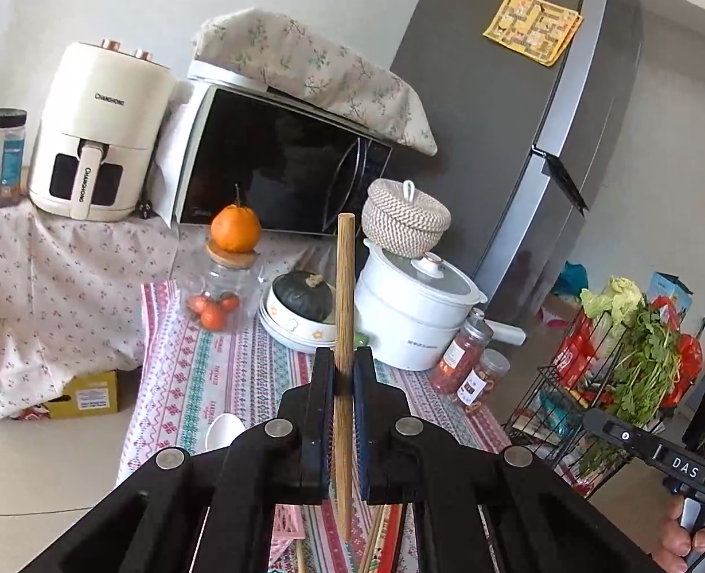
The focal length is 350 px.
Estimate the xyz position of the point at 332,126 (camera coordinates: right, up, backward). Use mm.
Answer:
(-40, 321, -656)

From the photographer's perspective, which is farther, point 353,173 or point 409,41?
point 409,41

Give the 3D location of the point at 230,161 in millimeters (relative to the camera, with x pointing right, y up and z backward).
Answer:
(-211, 215, -557)

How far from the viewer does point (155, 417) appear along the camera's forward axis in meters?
0.354

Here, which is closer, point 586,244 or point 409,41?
point 409,41

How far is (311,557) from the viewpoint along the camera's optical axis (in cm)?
28.2

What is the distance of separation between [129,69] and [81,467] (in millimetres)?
725

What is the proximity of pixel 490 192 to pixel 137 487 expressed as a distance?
35.65 inches

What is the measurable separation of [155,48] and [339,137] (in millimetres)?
496

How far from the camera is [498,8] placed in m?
0.703

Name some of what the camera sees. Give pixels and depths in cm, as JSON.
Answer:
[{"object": "basket", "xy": [289, 523], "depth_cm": 24.0}, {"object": "light wooden chopstick", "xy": [345, 283], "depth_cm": 13.9}, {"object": "striped tablecloth", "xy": [218, 374], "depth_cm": 46.7}, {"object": "orange", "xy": [235, 231], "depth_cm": 50.8}]

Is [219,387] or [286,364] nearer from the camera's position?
[219,387]

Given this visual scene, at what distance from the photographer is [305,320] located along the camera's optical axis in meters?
0.553

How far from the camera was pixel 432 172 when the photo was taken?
0.930 m

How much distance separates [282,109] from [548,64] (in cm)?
66.7

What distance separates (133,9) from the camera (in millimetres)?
478

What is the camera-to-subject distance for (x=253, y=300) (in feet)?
1.964

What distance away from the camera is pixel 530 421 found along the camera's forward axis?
2.303 ft
